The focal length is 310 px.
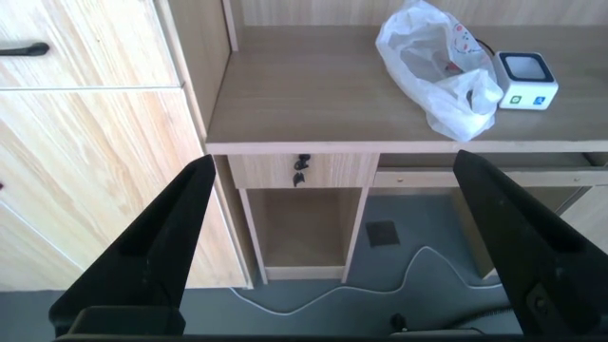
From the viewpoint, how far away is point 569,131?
22.89 inches

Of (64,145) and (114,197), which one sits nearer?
(64,145)

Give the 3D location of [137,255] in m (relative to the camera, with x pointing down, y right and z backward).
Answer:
(0.021, -0.044, -0.084)

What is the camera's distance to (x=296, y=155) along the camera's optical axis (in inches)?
22.96

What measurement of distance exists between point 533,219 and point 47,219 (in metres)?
0.866

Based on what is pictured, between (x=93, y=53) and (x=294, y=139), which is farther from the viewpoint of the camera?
(x=294, y=139)

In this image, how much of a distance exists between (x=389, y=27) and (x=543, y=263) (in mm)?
714

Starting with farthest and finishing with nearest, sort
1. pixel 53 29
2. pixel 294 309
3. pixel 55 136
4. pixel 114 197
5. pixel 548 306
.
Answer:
pixel 294 309 → pixel 114 197 → pixel 55 136 → pixel 53 29 → pixel 548 306

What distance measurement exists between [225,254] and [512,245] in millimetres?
798

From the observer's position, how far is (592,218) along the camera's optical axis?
2.692ft

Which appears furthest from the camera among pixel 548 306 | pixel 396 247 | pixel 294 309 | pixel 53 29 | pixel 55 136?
pixel 396 247

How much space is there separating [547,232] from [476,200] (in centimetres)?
2.9

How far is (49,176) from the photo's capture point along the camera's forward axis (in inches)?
22.94

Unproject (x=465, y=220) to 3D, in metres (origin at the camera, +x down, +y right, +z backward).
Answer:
(0.162, 0.620, -1.172)

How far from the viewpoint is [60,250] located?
0.772 meters

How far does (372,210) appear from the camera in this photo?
123.3 centimetres

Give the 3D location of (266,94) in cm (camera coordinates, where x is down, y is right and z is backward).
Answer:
(-17.0, -7.3, -63.3)

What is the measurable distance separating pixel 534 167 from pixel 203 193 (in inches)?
29.47

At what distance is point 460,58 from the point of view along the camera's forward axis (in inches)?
25.11

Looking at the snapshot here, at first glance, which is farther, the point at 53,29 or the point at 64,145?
the point at 64,145

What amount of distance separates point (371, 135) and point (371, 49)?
0.301m

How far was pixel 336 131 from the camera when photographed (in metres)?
0.570

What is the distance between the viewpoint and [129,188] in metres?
0.617
